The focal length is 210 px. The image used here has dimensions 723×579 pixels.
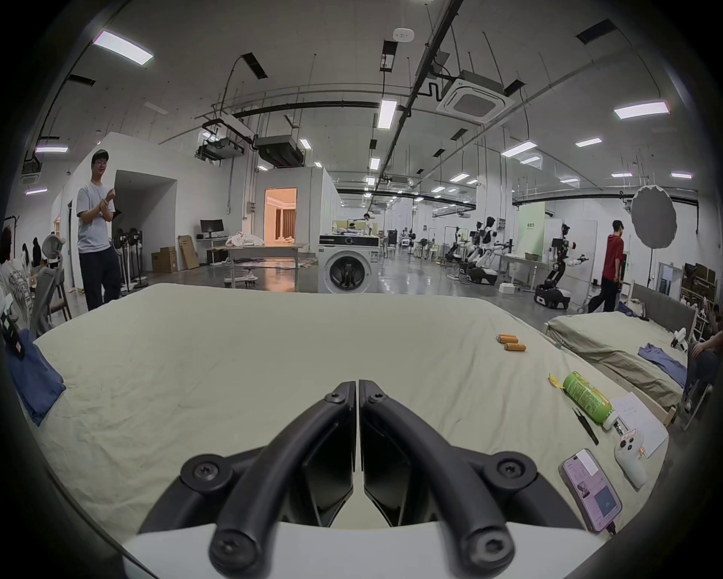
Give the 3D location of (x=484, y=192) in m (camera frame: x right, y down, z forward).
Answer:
(3.966, -3.175, 5.741)

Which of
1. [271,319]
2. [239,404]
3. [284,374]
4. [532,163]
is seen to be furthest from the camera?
[532,163]

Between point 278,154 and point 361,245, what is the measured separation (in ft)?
16.525

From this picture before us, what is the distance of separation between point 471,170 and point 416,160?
2.287 metres

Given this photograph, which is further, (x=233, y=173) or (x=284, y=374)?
(x=233, y=173)

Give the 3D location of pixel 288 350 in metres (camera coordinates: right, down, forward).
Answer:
(-0.185, 0.150, 0.504)

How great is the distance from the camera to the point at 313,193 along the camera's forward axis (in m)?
6.318

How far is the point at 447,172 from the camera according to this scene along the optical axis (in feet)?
23.908

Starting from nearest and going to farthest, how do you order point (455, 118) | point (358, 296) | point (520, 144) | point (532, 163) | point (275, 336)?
1. point (275, 336)
2. point (358, 296)
3. point (520, 144)
4. point (455, 118)
5. point (532, 163)

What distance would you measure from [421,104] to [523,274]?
575.0 centimetres

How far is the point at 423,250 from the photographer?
7481mm

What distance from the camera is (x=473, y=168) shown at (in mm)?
6690

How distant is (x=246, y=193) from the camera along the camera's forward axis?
5.626m

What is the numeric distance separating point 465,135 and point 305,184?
20.490 feet

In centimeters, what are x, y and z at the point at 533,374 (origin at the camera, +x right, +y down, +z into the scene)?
(43.3, 21.1, 39.8)

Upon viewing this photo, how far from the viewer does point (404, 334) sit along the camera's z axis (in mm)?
622

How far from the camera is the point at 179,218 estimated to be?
3878mm

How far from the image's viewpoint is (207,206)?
4.875m

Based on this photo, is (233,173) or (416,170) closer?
(233,173)

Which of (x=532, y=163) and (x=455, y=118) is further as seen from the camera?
(x=532, y=163)

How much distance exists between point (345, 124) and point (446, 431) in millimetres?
8964

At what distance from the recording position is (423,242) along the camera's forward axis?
24.240 feet

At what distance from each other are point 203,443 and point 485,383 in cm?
53.7
